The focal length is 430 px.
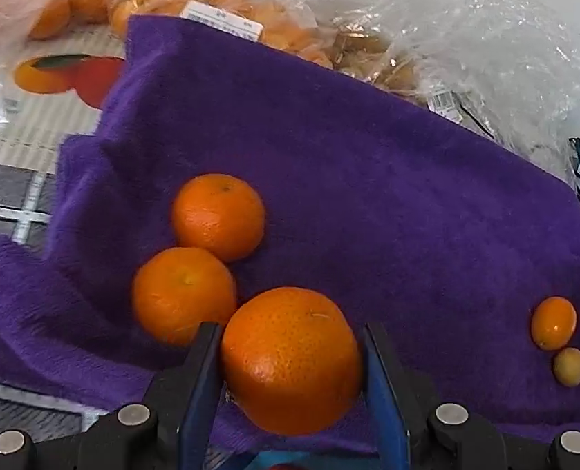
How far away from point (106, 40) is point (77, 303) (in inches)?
8.50

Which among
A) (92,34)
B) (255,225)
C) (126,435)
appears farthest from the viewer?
(92,34)

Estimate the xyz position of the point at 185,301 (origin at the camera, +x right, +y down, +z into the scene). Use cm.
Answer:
(-3.7, 2.4, 14.8)

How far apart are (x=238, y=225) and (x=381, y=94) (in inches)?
5.82

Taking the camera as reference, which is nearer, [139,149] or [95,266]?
[95,266]

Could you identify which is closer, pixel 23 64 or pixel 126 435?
pixel 126 435

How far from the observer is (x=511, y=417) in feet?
0.653

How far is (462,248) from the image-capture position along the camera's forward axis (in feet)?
0.844

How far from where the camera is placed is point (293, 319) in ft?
0.338

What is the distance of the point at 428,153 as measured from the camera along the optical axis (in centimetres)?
28.1

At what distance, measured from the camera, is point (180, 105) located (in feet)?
0.706

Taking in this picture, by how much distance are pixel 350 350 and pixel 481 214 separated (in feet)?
0.724

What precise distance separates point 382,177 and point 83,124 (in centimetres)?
18.4

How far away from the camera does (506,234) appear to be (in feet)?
0.928

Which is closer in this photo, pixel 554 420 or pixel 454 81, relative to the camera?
pixel 554 420

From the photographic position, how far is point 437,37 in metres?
0.302

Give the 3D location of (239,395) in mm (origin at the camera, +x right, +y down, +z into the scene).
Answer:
(-13, 41, 102)

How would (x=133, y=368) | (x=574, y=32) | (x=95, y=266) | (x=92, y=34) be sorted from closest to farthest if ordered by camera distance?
(x=133, y=368) < (x=95, y=266) < (x=92, y=34) < (x=574, y=32)

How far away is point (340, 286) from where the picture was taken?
0.208 m

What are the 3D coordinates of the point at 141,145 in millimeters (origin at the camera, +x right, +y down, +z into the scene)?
(-68, -41, 182)

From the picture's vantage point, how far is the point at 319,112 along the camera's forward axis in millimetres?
259

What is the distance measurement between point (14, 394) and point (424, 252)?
0.728ft

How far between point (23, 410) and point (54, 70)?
202 millimetres
